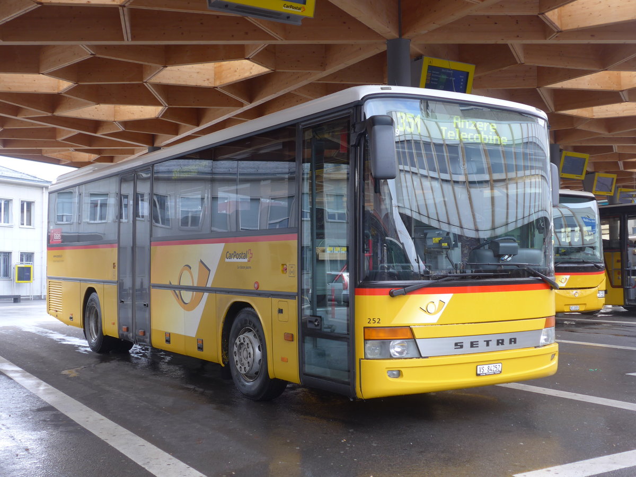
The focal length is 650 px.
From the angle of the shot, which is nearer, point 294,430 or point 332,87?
point 294,430

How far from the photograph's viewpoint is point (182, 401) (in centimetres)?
775

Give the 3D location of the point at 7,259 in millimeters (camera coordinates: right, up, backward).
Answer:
(-18975, -1278, -39750)

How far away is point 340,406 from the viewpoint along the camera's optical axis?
24.1ft

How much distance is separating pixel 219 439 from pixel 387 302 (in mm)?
2034

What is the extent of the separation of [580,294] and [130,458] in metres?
13.3

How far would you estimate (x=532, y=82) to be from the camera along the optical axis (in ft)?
48.0

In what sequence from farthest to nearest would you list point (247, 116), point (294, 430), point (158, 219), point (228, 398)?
point (247, 116) → point (158, 219) → point (228, 398) → point (294, 430)

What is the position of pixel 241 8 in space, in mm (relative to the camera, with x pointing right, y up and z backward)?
(-819, 2462, -6961)

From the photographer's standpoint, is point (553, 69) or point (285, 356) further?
point (553, 69)

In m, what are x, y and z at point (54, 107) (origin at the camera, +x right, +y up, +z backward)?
(-6.65, 3.31, -16.45)

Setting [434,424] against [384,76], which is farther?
[384,76]

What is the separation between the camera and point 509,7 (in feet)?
33.8

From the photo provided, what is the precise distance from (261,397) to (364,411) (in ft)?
4.07

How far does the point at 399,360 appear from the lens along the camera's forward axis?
5898mm

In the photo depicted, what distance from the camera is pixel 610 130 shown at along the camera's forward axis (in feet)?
66.2

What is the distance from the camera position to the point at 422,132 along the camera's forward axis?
6133 millimetres

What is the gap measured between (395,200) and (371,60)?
8.64 m

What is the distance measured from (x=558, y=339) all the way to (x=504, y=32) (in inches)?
251

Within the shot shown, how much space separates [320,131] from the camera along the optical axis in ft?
22.0

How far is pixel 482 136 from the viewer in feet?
21.0

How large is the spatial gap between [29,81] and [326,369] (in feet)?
37.8

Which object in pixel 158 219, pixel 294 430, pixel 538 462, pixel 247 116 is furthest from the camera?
pixel 247 116
